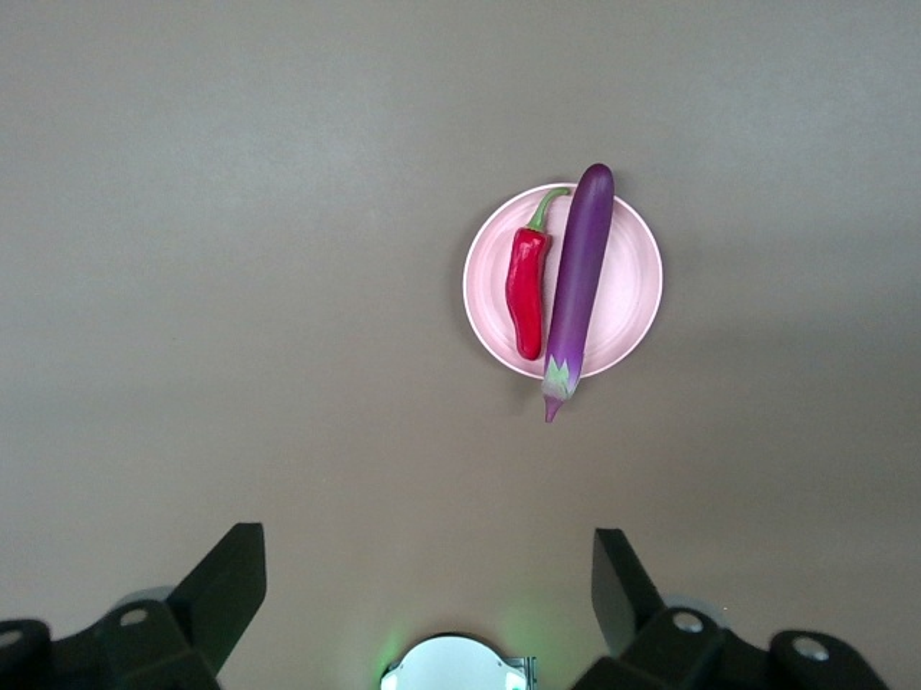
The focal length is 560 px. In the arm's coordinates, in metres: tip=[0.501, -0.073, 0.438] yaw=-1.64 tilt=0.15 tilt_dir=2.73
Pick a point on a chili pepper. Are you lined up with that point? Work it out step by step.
Chili pepper: at (533, 243)
Spot straight below the gripper: (475, 319)
Gap right in the picture ≈ 0.057 m
Gap up in the picture ≈ 0.076 m
Picture right, in the arm's axes = (cos(yaw), sin(yaw)) = (cos(-1.64), sin(-1.64)) = (-0.069, -0.998)
Picture up, in the arm's axes = (-sin(yaw), cos(yaw)) = (0.998, -0.069)
Move = gap right * picture right + gap up * picture up = 0.057 * (-0.069, -0.998) + 0.076 * (0.998, -0.069) = (0.072, -0.062) m
New position = tip + move = (0.501, -0.073) + (0.072, -0.062) = (0.573, -0.135) m
Distance to move = sqrt(0.072^2 + (-0.062)^2) = 0.095 m
Lined up (within 0.02 m)? 0.095 >= 0.02, so no
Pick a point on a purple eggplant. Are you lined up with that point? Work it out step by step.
Purple eggplant: at (593, 200)
Spot straight below the gripper: (475, 319)
Gap right in the picture ≈ 0.109 m
Gap up in the picture ≈ 0.114 m
Picture right, in the arm's axes = (cos(yaw), sin(yaw)) = (cos(-1.64), sin(-1.64)) = (-0.069, -0.998)
Picture up, in the arm's axes = (-sin(yaw), cos(yaw)) = (0.998, -0.069)
Move = gap right * picture right + gap up * picture up = 0.109 * (-0.069, -0.998) + 0.114 * (0.998, -0.069) = (0.106, -0.117) m
New position = tip + move = (0.501, -0.073) + (0.106, -0.117) = (0.607, -0.190) m
Distance to move = sqrt(0.106^2 + (-0.117)^2) = 0.158 m
Lined up (within 0.02 m)? 0.158 >= 0.02, so no
